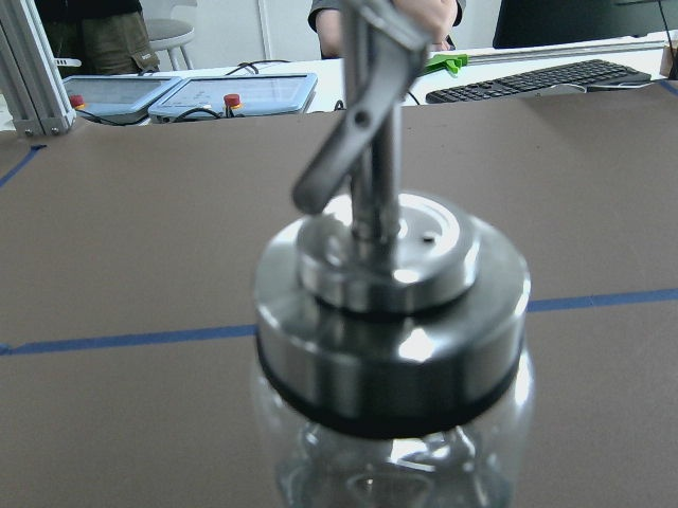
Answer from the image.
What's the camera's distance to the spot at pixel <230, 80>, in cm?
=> ~105.0 cm
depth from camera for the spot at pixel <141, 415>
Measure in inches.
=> ~10.5 in
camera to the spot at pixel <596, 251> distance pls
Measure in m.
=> ~0.369 m
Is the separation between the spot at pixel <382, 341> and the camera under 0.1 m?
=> yes
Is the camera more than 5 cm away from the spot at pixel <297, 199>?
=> yes
